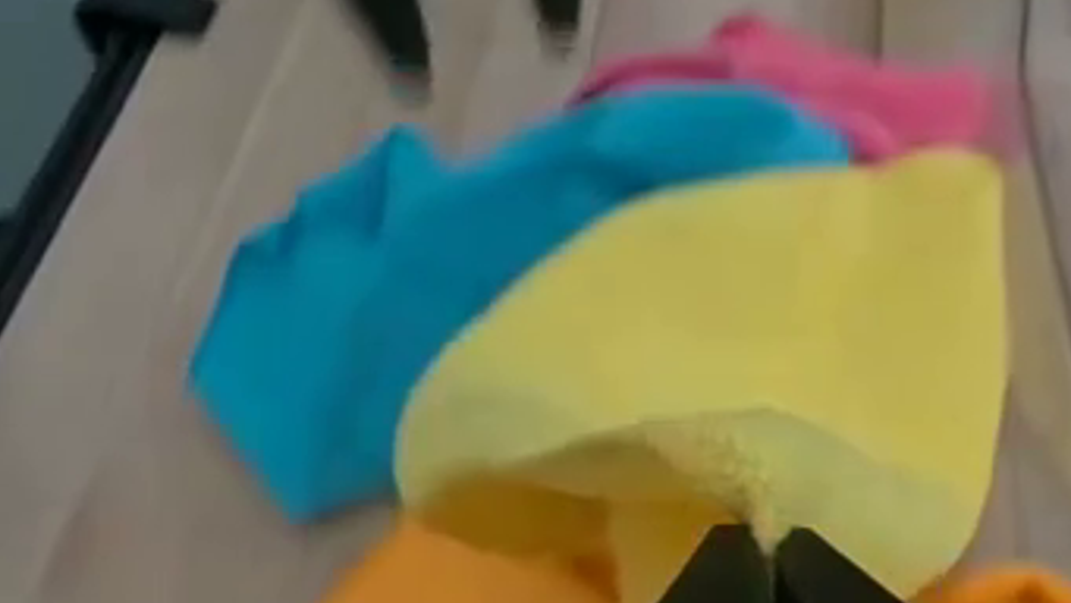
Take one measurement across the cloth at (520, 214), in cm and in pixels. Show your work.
Physical size ≈ 21.2 cm
Edges: (223, 428), (695, 89)
Size in pixels = √((695 − 223)² + (428 − 89)²) = 581 px
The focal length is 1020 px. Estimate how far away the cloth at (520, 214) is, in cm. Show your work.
Depth = focal length × physical size / size in pixels = 1020 × 21.2 / 581 = 37.2 cm
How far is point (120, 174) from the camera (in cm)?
42.7
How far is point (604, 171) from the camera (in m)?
0.37
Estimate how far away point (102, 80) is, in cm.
45.2
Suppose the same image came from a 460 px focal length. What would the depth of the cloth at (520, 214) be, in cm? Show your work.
Depth = focal length × physical size / size in pixels = 460 × 21.2 / 581 = 16.8 cm
